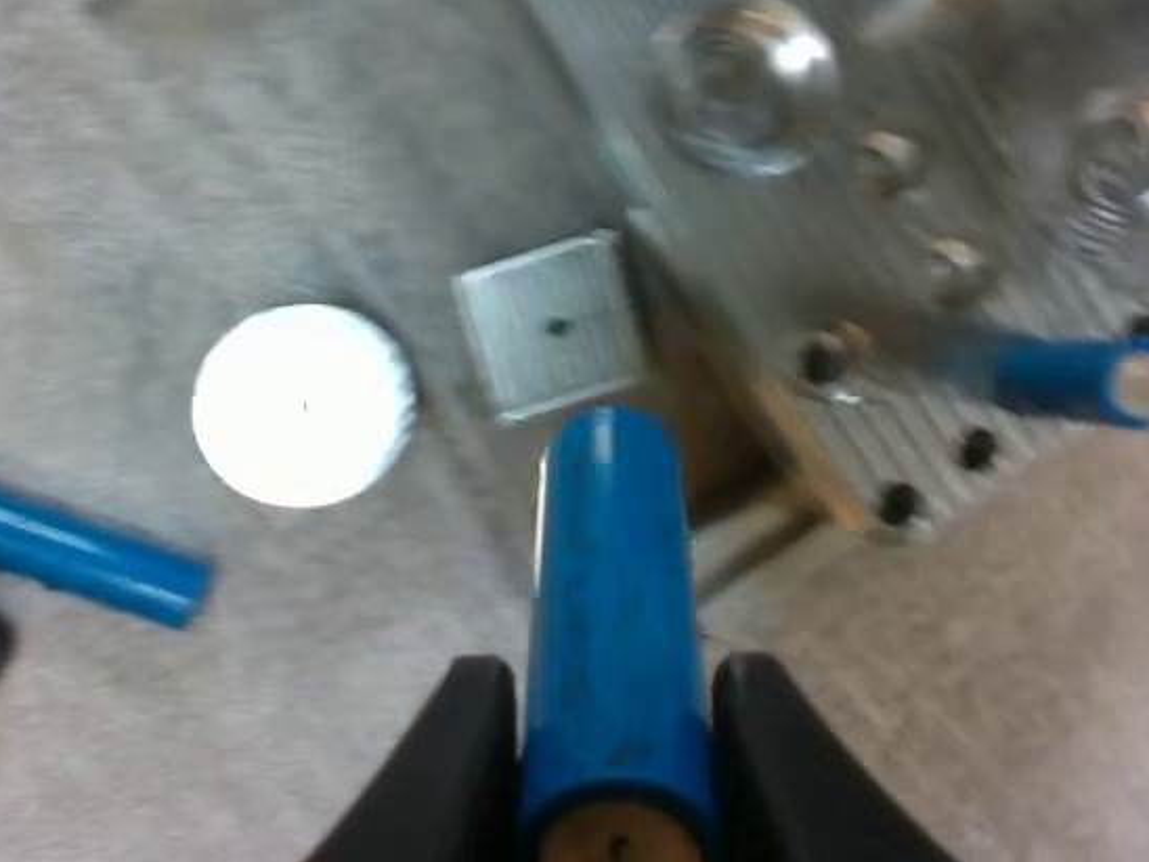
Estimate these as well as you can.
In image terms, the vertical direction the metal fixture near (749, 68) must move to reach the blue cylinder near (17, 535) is down.
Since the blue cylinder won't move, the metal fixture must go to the left in the image to meet it.
